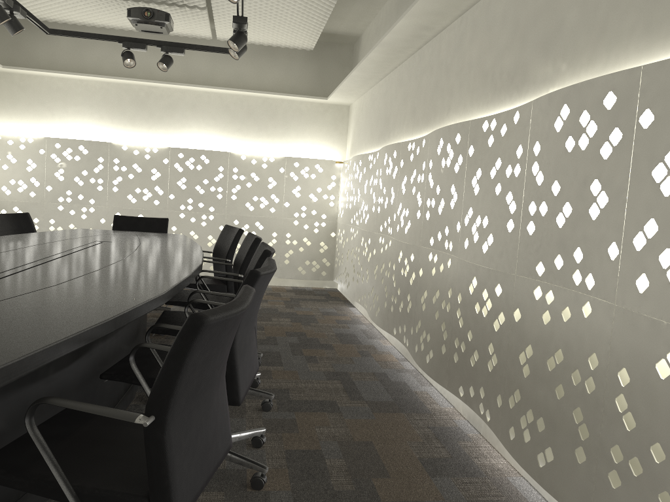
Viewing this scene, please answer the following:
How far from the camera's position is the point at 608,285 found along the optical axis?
1655mm

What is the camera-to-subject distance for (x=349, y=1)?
4.92 metres

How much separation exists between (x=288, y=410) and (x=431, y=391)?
850 mm

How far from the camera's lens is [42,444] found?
115 centimetres

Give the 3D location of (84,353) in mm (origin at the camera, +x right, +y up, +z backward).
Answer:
(-868, -354, -2007)

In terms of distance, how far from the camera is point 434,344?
302cm

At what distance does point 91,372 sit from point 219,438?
2.89 ft

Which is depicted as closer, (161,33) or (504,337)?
(504,337)

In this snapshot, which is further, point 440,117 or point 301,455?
point 440,117

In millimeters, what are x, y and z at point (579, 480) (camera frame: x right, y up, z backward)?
(725, -682, -1722)

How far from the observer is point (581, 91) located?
180cm

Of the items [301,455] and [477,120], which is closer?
[301,455]

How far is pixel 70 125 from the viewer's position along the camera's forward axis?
5905mm

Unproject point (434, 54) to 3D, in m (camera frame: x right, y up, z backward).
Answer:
(0.60, 1.20, -3.54)

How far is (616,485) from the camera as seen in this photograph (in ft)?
5.49

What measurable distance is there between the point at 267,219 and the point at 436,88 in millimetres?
3075

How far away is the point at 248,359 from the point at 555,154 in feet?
4.11

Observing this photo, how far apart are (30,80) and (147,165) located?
140 cm

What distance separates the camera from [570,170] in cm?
186

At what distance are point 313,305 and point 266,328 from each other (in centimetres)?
109

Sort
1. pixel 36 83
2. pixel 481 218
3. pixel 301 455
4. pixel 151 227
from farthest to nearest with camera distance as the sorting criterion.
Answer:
pixel 36 83 > pixel 151 227 > pixel 481 218 > pixel 301 455

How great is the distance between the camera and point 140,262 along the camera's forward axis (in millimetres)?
2572

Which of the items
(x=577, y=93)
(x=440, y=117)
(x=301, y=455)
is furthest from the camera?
(x=440, y=117)
